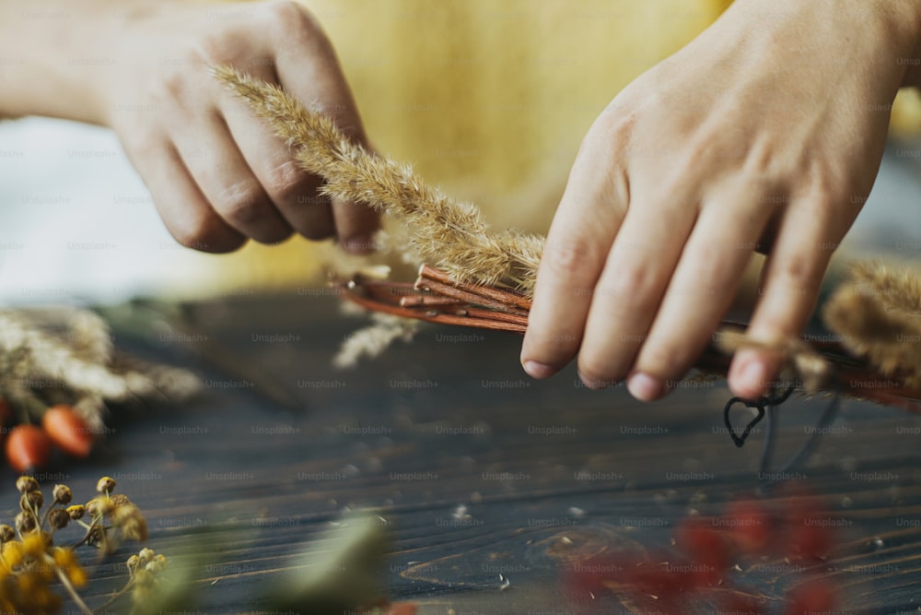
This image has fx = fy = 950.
Estimate the camera's range to the dried herb bunch at <394, 194>. Roughly is fine. about 283 millimetres
Estimate the camera's range to the point at <203, 199>. Roughly is fine. about 335 millimetres
Estimate the camera's range to the point at <514, 281>. Roughly is fine. about 288 millimetres
Estimate the camera's range to the point at <806, 136>. Roughly is fine. about 258 millimetres
